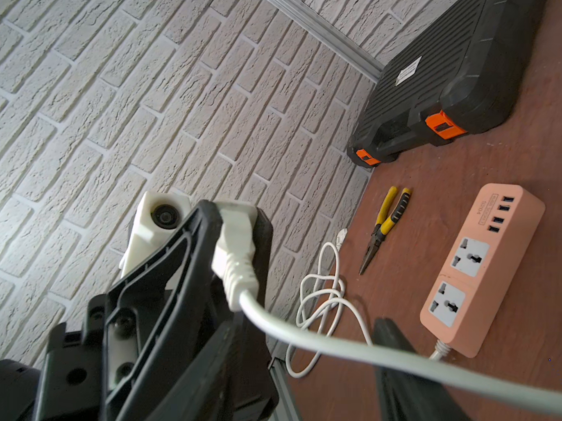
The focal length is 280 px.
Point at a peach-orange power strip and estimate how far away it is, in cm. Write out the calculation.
Location: (481, 266)
Endpoints: (443, 344), (517, 185)
Apparent span = sqrt((517 - 443)^2 + (344 - 185)^2) = 175 px
True span ≈ 16.0 cm
Distance = focal length * true span / apparent span = 280 * 16.0 / 175 = 25.6 cm
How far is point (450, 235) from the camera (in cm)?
35.6
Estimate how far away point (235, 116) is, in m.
0.67
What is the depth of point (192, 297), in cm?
12.2
